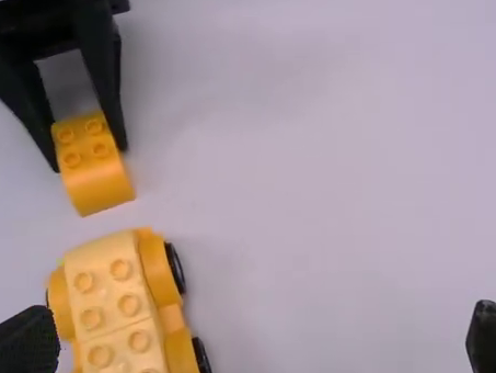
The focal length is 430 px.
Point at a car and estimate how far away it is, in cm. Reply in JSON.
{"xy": [126, 336], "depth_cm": 17.5}
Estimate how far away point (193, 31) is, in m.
0.30
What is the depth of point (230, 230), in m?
0.24
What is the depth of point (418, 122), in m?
0.27
